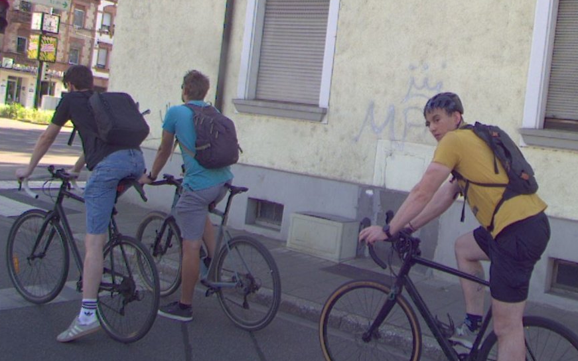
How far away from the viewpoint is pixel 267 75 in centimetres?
891

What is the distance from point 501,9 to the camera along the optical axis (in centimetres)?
674

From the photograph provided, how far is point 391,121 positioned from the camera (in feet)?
24.7

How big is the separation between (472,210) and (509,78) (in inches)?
136

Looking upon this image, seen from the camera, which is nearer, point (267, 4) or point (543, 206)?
point (543, 206)

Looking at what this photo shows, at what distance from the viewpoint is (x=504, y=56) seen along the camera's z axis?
671cm

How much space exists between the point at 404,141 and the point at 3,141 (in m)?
17.2

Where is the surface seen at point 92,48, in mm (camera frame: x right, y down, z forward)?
(-19598, -12974, 68447)

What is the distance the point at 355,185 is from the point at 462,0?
7.87 feet

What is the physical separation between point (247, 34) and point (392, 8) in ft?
7.40

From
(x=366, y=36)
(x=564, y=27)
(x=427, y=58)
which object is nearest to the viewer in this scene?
(x=564, y=27)

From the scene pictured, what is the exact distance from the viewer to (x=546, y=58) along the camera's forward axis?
254 inches

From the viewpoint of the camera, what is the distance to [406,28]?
7.43 m

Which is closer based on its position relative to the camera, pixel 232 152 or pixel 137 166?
pixel 137 166

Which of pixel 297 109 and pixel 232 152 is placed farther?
pixel 297 109

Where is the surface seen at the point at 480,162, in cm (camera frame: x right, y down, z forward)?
(107, -10, 354)

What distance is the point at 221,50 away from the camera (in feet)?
30.2

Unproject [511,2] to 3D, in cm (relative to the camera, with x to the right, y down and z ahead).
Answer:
(236, -182, 666)

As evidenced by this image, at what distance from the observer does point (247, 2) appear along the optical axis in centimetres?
891

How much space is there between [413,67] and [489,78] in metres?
0.92

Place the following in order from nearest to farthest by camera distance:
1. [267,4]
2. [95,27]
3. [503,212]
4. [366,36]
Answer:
[503,212] < [366,36] < [267,4] < [95,27]

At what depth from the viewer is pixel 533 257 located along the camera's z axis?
11.2 ft

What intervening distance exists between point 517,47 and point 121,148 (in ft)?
13.8
